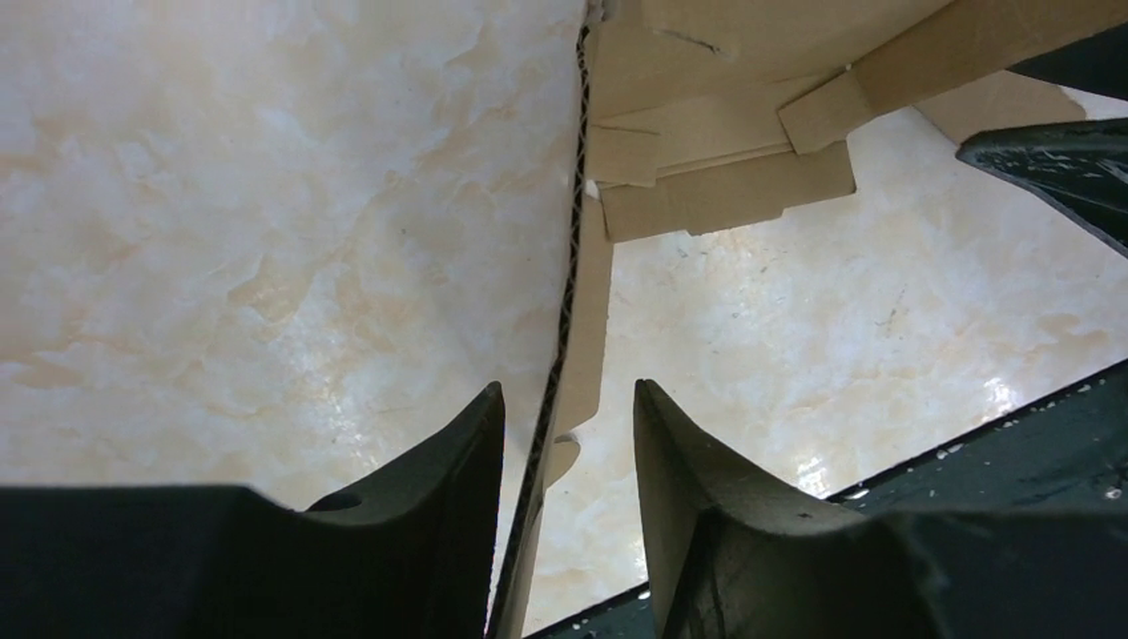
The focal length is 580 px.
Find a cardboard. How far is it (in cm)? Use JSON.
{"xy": [1004, 100], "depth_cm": 27.8}
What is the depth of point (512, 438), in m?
0.311
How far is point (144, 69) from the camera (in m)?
0.246
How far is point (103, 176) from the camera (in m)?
0.254
